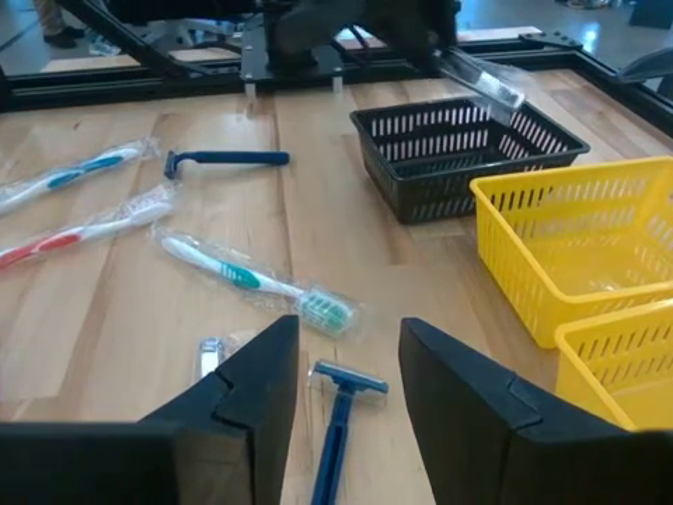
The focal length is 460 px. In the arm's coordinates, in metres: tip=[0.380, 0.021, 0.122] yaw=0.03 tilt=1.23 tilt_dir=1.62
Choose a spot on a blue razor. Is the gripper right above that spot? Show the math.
Blue razor: pixel (337, 408)
Spot straight below the gripper: below the picture
Offset right in the picture ≈ -0.005 m
Offset up in the picture ≈ 0.059 m
Picture right, in the arm's axes = (cos(yaw), sin(yaw)) = (cos(0.03), sin(0.03)) = (1.000, 0.030)
Picture up, in the arm's axes = (-sin(yaw), cos(yaw)) = (-0.030, 1.000)
Move = offset right × picture right + offset up × picture up = -0.005 × (1.000, 0.030) + 0.059 × (-0.030, 1.000) = (-0.007, 0.059) m
Goal = tip + move = (0.380, 0.021) + (-0.007, 0.059) = (0.373, 0.080) m
Length of the move = √((-0.007)² + 0.059²) = 0.059 m
Lined up (within 0.02 m)? 0.059 ≥ 0.02, so no
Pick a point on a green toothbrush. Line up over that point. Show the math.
Green toothbrush: pixel (257, 285)
Spot straight below the gripper: below the picture
Offset right in the picture ≈ -0.056 m
Offset up in the picture ≈ 0.149 m
Picture right, in the arm's axes = (cos(yaw), sin(yaw)) = (cos(0.03), sin(0.03)) = (1.000, 0.030)
Picture up, in the arm's axes = (-sin(yaw), cos(yaw)) = (-0.030, 1.000)
Move = offset right × picture right + offset up × picture up = -0.056 × (1.000, 0.030) + 0.149 × (-0.030, 1.000) = (-0.060, 0.147) m
Goal = tip + move = (0.380, 0.021) + (-0.060, 0.147) = (0.320, 0.168) m
Length of the move = √((-0.060)² + 0.147²) = 0.159 m
Lined up to begin with (within 0.02 m)? 0.159 ≥ 0.02, so no
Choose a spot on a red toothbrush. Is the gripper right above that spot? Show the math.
Red toothbrush: pixel (55, 243)
Spot straight below the gripper: below the picture
Offset right in the picture ≈ -0.213 m
Offset up in the picture ≈ 0.194 m
Picture right, in the arm's axes = (cos(yaw), sin(yaw)) = (cos(0.03), sin(0.03)) = (1.000, 0.030)
Picture up, in the arm's axes = (-sin(yaw), cos(yaw)) = (-0.030, 1.000)
Move = offset right × picture right + offset up × picture up = -0.213 × (1.000, 0.030) + 0.194 × (-0.030, 1.000) = (-0.219, 0.188) m
Goal = tip + move = (0.380, 0.021) + (-0.219, 0.188) = (0.161, 0.209) m
Length of the move = √((-0.219)² + 0.188²) = 0.289 m
Lined up (within 0.02 m)? 0.289 ≥ 0.02, so no
